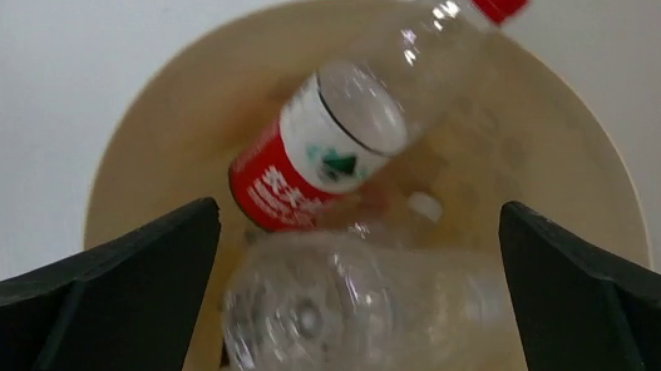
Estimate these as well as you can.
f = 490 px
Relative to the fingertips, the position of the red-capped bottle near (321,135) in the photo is higher.
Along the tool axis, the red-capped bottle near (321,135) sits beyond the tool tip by 7.7 centimetres.
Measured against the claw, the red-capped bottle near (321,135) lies left.
